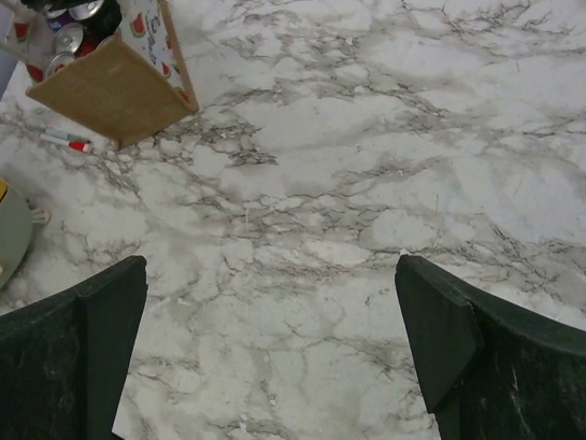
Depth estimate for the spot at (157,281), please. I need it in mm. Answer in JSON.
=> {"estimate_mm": 548}
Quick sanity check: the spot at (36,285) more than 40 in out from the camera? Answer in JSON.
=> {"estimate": false}
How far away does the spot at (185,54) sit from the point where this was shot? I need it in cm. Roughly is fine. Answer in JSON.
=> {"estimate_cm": 62}
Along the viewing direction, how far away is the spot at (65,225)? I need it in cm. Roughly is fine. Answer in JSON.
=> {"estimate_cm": 62}
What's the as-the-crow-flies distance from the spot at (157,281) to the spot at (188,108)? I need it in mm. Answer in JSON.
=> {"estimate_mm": 235}
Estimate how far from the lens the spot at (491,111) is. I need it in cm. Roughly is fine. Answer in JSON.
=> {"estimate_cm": 47}
